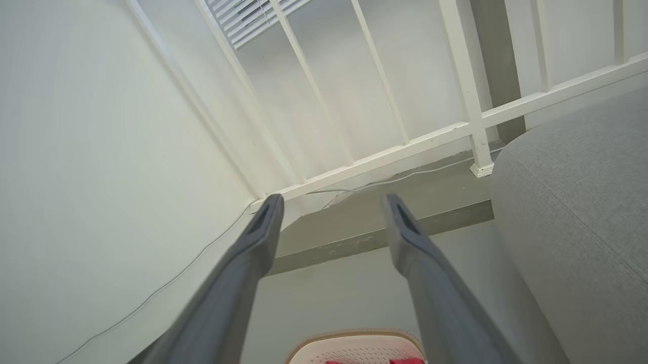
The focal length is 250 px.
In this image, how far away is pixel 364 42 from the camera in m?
0.872

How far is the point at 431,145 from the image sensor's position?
75.0 cm

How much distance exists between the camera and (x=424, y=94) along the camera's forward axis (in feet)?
3.008

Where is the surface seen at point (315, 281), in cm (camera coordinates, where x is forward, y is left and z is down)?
(81.9, 2.4, 33.3)

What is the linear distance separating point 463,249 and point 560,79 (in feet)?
1.755

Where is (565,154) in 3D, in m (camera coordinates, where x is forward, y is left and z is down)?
(0.317, -0.323, -0.036)

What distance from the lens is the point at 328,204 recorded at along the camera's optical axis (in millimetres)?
1103

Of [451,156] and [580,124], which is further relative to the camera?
[451,156]

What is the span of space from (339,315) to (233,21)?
1004 millimetres

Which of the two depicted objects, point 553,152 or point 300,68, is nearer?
point 553,152

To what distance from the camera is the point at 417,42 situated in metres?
0.843

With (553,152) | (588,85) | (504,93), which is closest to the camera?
(553,152)

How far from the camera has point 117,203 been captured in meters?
0.774

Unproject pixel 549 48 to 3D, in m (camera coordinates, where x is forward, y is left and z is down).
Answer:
(0.596, -0.574, -0.339)

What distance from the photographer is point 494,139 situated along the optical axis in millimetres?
868

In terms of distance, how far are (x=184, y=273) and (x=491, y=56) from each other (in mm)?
1309

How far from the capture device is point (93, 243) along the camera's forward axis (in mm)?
751

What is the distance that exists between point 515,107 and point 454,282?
0.801 m

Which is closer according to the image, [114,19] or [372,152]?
[114,19]

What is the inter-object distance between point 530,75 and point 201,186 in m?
1.174

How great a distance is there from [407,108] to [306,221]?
0.608 m

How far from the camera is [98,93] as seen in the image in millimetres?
712

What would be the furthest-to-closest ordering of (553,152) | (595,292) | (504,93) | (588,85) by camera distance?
1. (504,93)
2. (588,85)
3. (553,152)
4. (595,292)
